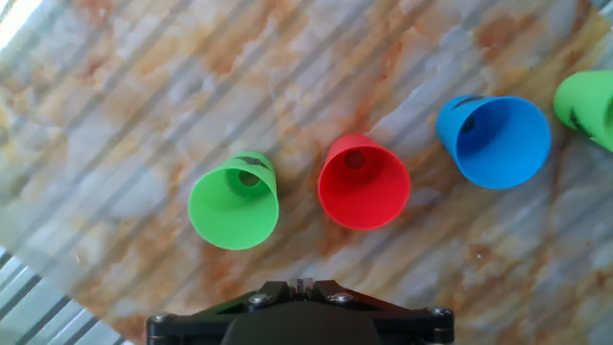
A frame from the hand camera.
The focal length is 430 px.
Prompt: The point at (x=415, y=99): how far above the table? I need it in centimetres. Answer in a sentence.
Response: Its height is 0.0 cm.

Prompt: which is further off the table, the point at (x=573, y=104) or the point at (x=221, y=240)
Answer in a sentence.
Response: The point at (x=221, y=240) is higher.

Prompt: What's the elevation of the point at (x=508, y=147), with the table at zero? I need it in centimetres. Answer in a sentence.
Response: It's 4.7 cm up.

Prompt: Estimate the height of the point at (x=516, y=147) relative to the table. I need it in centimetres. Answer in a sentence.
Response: Its height is 5.6 cm.

